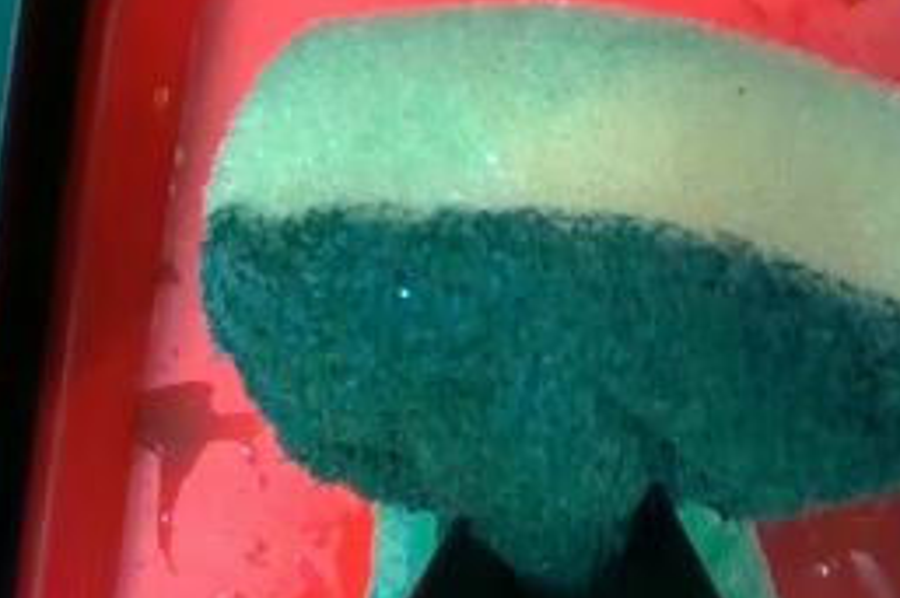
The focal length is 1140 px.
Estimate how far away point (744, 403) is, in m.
0.086
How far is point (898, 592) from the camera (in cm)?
22.9
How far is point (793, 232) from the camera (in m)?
0.084
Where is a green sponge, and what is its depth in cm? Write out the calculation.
Location: (597, 271)
Endpoints: (549, 587), (642, 18)
Size in the image = sqrt((642 - 549)^2 + (587 - 18)^2) = 577 px
Real size ≈ 4.4 cm
Depth = focal length * real size / size in the image = 1140 * 4.4 / 577 = 8.7 cm
